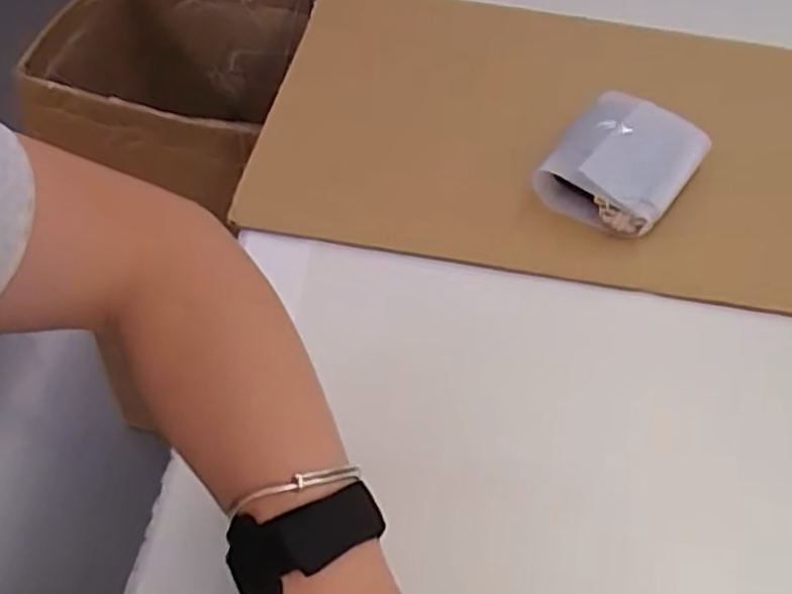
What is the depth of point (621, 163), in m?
0.58
